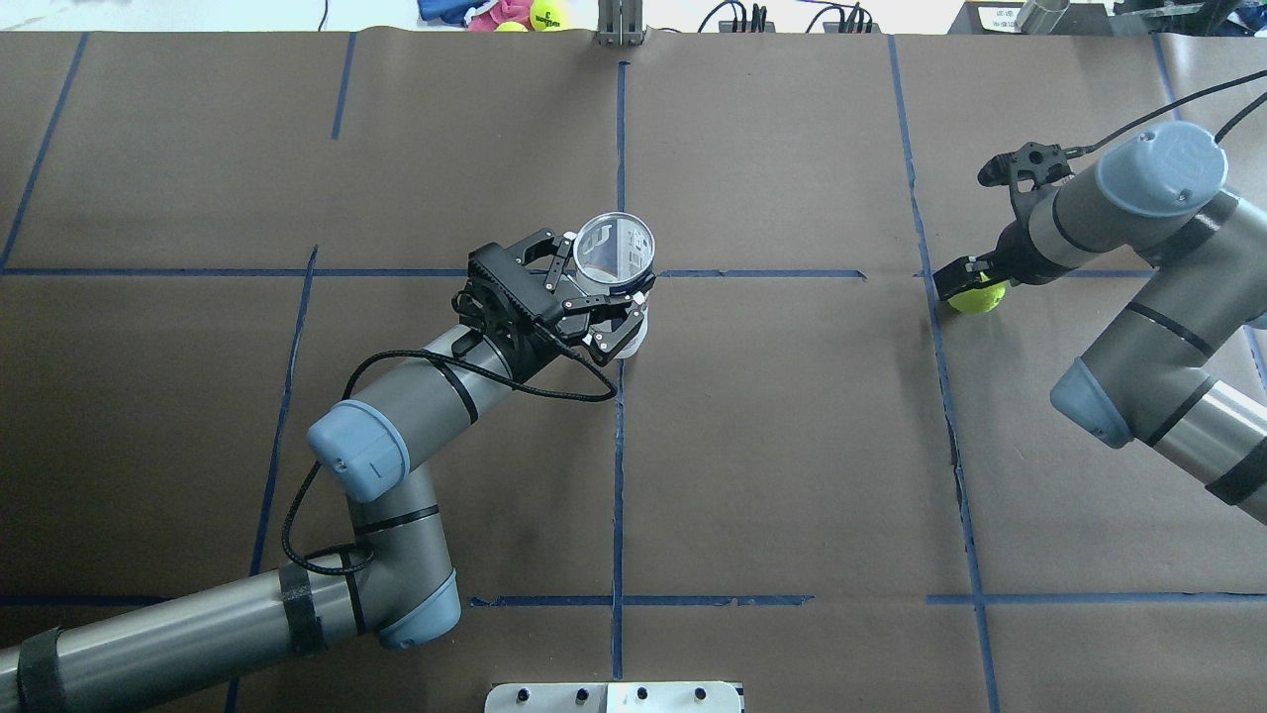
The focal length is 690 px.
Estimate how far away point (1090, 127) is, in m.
0.98
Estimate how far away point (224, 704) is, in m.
0.71
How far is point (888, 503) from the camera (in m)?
0.79
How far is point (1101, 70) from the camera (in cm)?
102.3
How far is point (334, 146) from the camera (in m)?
0.97
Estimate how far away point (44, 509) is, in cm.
78.1
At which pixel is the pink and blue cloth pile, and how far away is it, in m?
(471, 15), 1.159 m
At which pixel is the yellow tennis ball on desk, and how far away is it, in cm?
(543, 15), 112.4 cm
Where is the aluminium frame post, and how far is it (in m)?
(620, 22), 0.991 m
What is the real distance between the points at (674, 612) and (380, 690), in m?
0.32
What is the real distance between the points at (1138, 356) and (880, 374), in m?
0.30
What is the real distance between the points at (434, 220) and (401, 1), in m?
0.53
